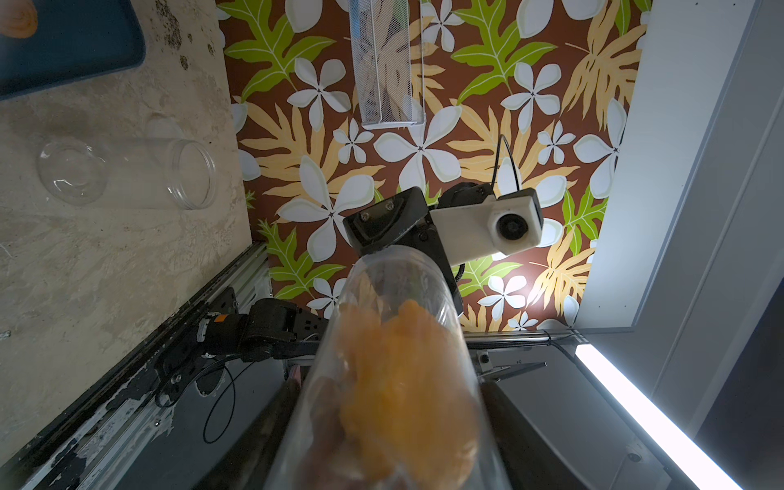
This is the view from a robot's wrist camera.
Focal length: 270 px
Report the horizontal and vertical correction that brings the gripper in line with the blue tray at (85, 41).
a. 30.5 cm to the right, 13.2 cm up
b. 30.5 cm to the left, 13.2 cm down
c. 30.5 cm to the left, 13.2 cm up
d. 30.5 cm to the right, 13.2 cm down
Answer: c
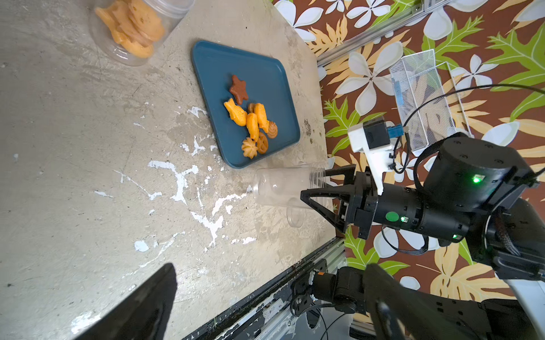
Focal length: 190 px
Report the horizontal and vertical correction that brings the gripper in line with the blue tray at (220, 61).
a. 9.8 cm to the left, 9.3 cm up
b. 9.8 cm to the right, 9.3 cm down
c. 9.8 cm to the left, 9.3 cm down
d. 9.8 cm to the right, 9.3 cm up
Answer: a
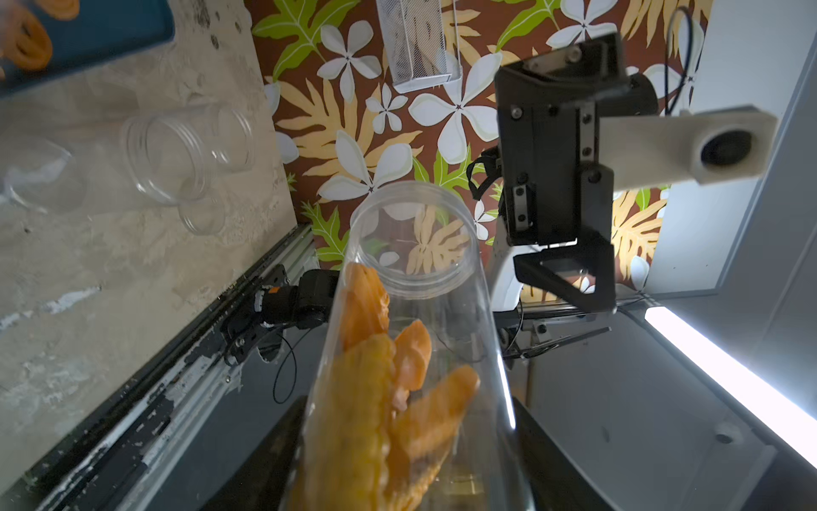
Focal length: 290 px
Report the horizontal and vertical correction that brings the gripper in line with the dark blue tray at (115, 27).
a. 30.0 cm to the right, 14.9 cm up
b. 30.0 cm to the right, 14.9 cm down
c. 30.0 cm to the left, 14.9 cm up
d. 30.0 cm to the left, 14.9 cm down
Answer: c
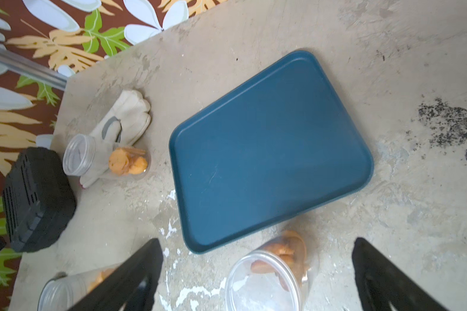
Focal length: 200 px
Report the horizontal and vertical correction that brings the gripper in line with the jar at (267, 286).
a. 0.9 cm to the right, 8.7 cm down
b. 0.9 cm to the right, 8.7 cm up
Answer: a
